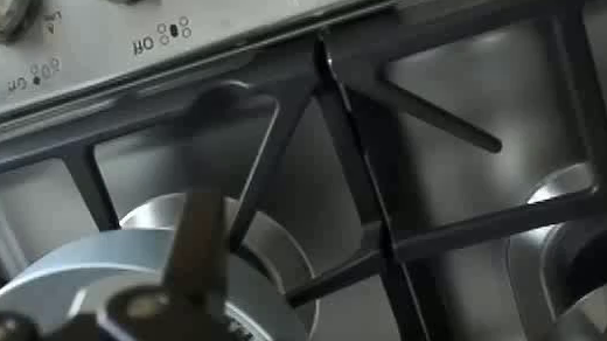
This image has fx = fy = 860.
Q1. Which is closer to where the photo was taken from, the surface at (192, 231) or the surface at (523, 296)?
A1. the surface at (192, 231)

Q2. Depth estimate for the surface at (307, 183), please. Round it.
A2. approximately 43 cm

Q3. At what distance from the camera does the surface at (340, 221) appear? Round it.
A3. approximately 44 cm

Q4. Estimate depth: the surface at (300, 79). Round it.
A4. approximately 39 cm

